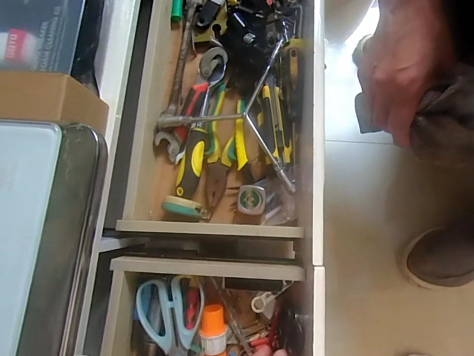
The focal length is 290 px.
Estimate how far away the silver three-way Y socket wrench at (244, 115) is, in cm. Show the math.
Edges: (283, 39), (283, 186)
Physical span across the line of sight ~ 22.7 cm
Span in the image = 186 - 39 = 147 px
Depth = focal length * physical span / span in the image = 290 * 22.7 / 147 = 44.8 cm
